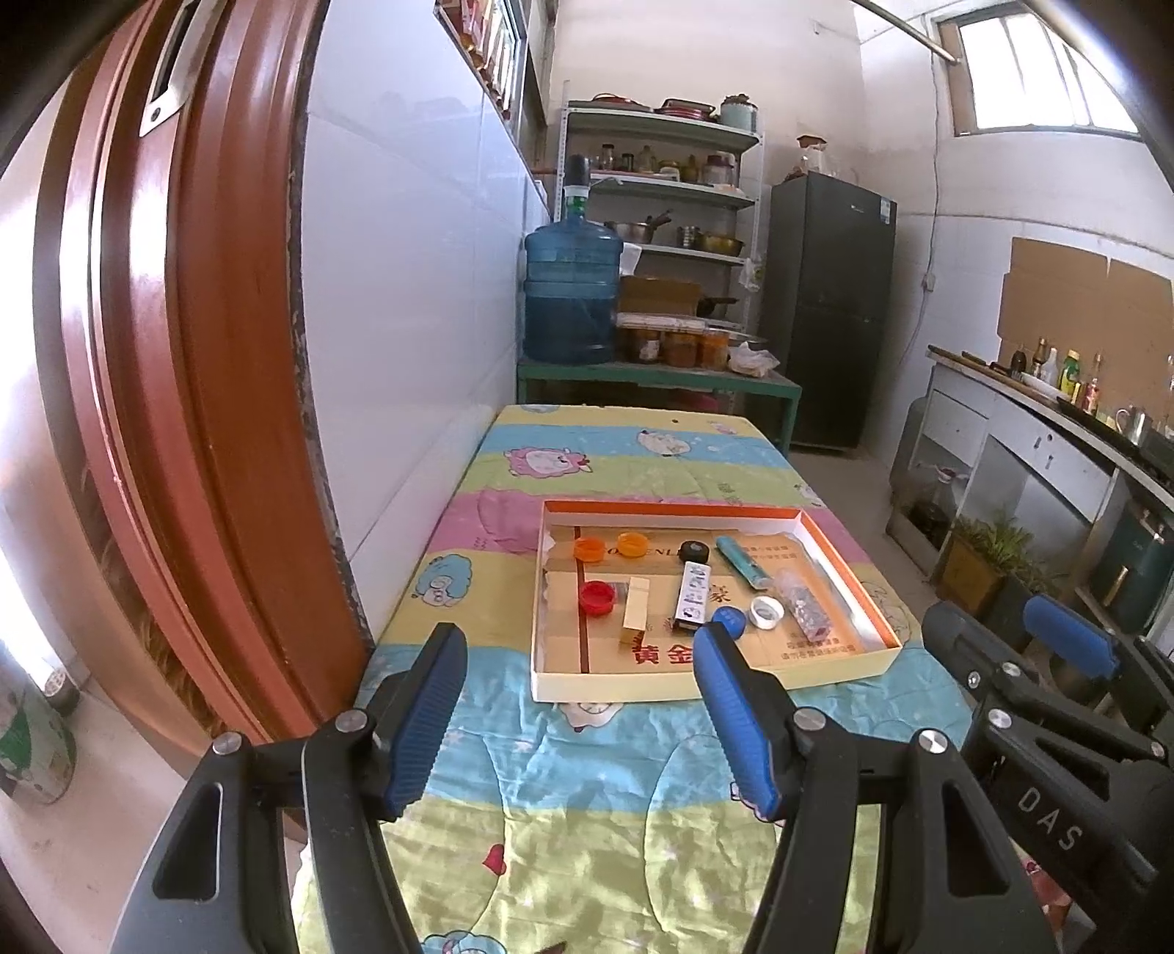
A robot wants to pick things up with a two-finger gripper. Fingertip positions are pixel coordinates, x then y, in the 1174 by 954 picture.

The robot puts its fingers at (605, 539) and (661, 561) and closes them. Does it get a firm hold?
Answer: Yes

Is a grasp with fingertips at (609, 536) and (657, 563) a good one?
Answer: Yes

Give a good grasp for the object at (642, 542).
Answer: [[606, 546], [657, 553]]

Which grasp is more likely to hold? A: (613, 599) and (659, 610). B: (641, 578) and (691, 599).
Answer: A

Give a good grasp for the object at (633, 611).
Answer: [[612, 613], [657, 622]]

